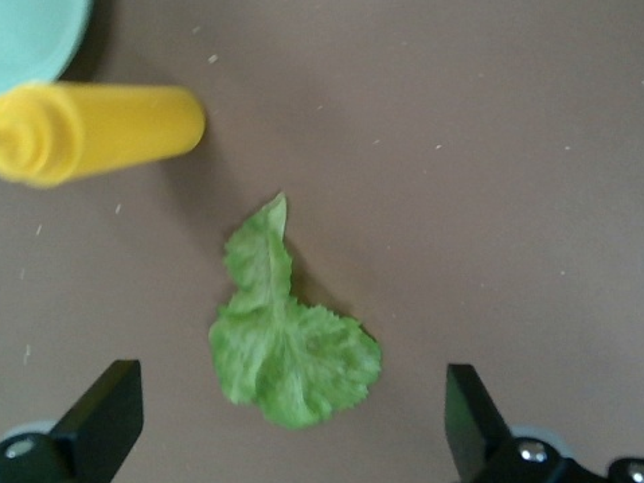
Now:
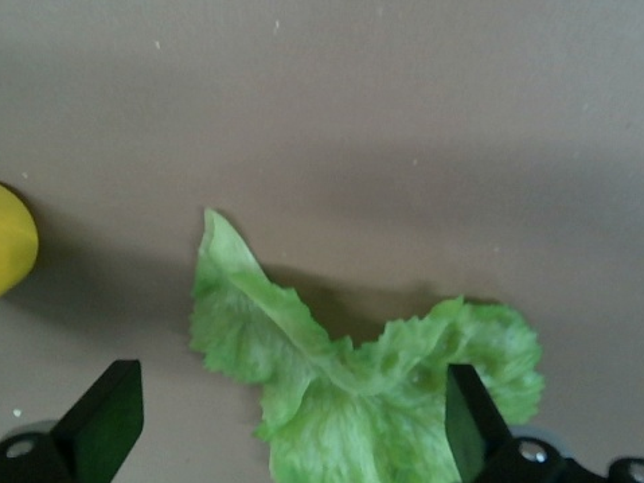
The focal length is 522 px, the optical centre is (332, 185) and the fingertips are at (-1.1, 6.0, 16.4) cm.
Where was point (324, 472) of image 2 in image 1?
[235, 350]
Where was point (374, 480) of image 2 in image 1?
[253, 374]
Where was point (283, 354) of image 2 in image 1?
[261, 281]
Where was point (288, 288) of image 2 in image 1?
[290, 256]
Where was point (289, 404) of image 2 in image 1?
[245, 307]
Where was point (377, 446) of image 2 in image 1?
[266, 360]
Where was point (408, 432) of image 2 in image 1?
[286, 365]
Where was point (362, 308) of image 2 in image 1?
[313, 290]
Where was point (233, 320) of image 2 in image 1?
[251, 248]
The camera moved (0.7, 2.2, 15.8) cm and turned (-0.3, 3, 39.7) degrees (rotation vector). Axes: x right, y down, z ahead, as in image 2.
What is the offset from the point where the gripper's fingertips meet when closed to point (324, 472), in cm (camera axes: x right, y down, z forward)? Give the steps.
Same point in image 1: (235, 350)
Lens distortion: small
Without the rotation = (235, 350) rotated by (0.3, -3, -39.7) degrees = (337, 381)
Shift in y = 381 - 472 = -91 px
Pixels from centre = 381 - 185 = 196 px
Depth = (focal length * move down - pixels from centre * move ahead) / shift = (522 * 2.2 - 196 * 15.8) / (-91) = (1148.4 - 3096.8) / (-91) = -1948.4 / (-91) = 21.4 cm
Right of the camera = (x - centre x) * depth / focal length = (324 - 332) * 21.4 / 522 = -0.3 cm
Down from the camera = (y - centre y) * depth / focal length = (472 - 185) * 21.4 / 522 = 11.8 cm
From the fingertips = (right, down, depth) - fingertips = (-0.3, 11.8, 21.4) - (-1.1, 6.0, 16.4) = (0.8, 5.8, 5.0) cm
Would closing now pinch that exact spot? no
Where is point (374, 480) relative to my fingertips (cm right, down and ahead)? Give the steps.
Same point in image 1: (253, 374)
Lens distortion: small
Without the rotation = (253, 374) rotated by (0.3, -3, -39.7) degrees = (366, 388)
Shift in y = 388 - 480 = -92 px
Pixels from centre = 388 - 185 = 203 px
Depth = (focal length * move down - pixels from centre * move ahead) / shift = (522 * 2.2 - 203 * 15.8) / (-92) = (1148.4 - 3207.4) / (-92) = -2059 / (-92) = 22.4 cm
Right of the camera = (x - centre x) * depth / focal length = (374 - 332) * 22.4 / 522 = 1.8 cm
Down from the camera = (y - centre y) * depth / focal length = (480 - 185) * 22.4 / 522 = 12.7 cm
From the fingertips = (right, down, depth) - fingertips = (1.8, 12.7, 22.4) - (-1.1, 6.0, 16.4) = (2.9, 6.7, 6.0) cm
Would closing now pinch that exact spot? no
